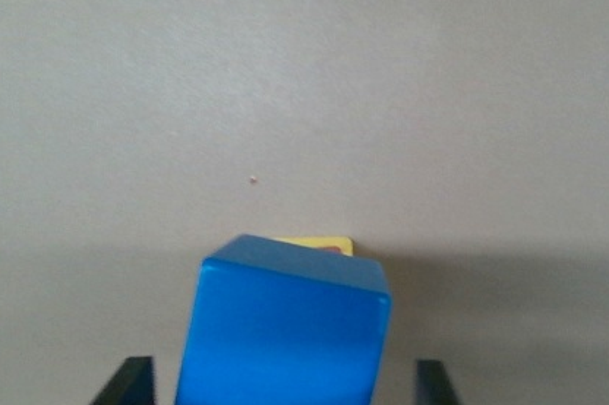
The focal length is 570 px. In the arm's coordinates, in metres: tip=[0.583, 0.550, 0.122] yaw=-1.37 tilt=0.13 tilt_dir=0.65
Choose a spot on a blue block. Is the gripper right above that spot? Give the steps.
Blue block: pixel (281, 375)
Where the gripper would land: (289, 385)
Offset right in the picture ≈ -0.001 m
Offset up in the picture ≈ 0.007 m
Picture right, in the arm's axes = (cos(yaw), sin(yaw)) = (cos(-1.37), sin(-1.37)) = (0.199, -0.980)
Picture up, in the arm's axes = (-sin(yaw), cos(yaw)) = (0.980, 0.199)
Move = offset right * picture right + offset up * picture up = -0.001 * (0.199, -0.980) + 0.007 * (0.980, 0.199) = (0.007, 0.002) m
New position = tip + move = (0.583, 0.550) + (0.007, 0.002) = (0.590, 0.552) m
Length of the move = sqrt(0.007^2 + 0.002^2) = 0.007 m
Lined up (within 0.02 m)? 0.007 < 0.02, so yes
